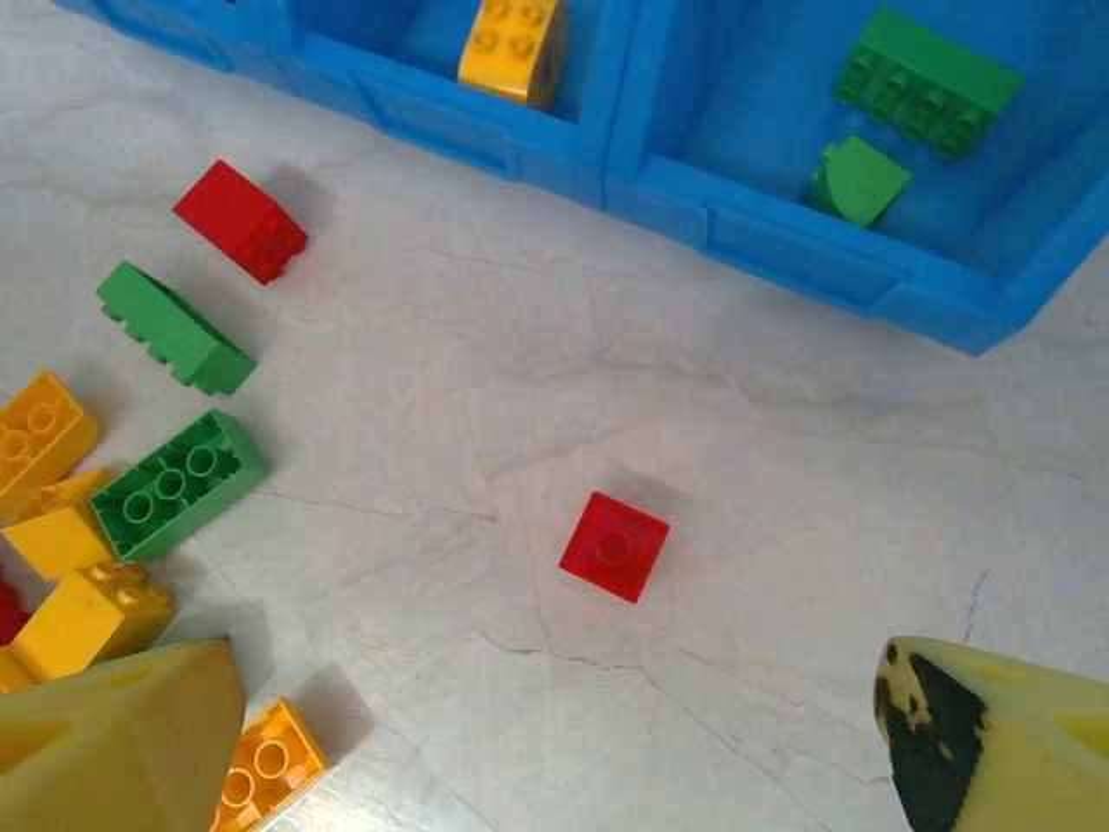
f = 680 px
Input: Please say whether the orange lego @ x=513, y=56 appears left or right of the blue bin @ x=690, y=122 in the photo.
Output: left
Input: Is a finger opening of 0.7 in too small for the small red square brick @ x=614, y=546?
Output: yes
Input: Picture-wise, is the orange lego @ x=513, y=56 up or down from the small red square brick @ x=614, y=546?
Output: up
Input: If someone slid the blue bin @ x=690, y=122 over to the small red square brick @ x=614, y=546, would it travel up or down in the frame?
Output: down
